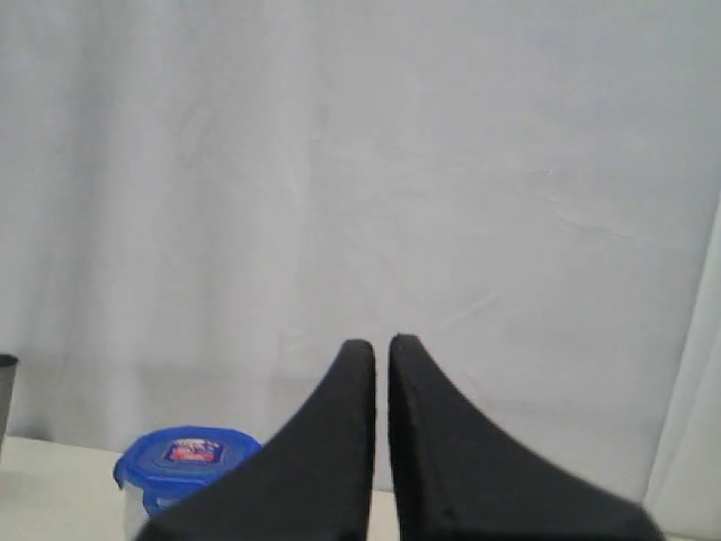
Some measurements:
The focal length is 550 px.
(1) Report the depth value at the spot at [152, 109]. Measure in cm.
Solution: 73.2 cm
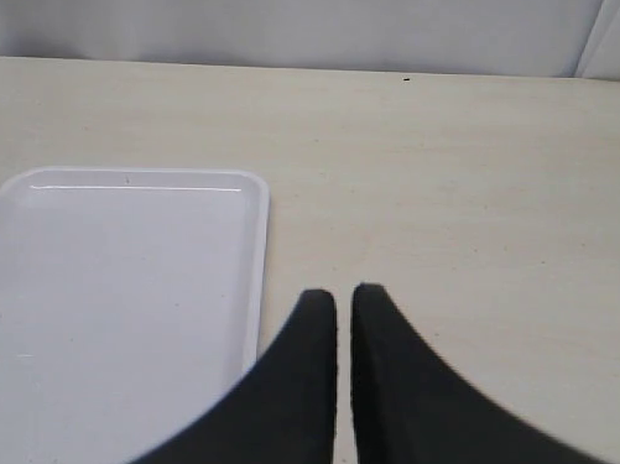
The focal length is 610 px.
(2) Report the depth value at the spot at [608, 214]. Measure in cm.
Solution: 42.8 cm
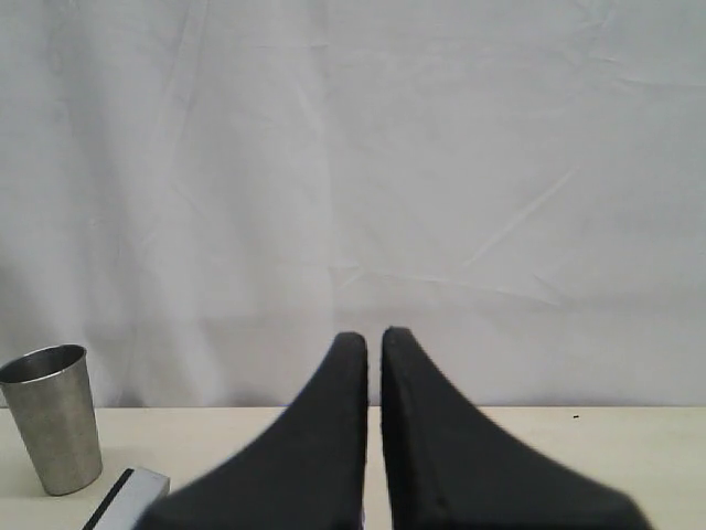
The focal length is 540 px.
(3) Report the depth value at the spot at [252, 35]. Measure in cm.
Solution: 61.8 cm
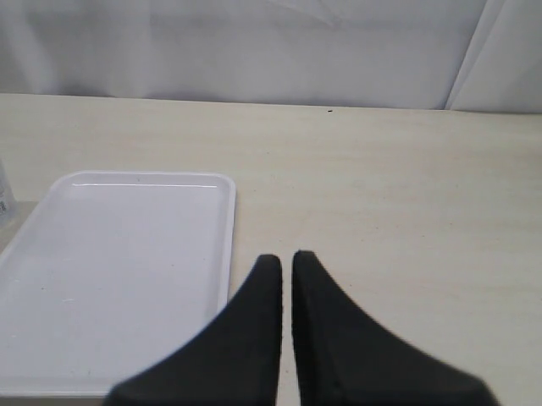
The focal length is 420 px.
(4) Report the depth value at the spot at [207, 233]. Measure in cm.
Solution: 38.4 cm
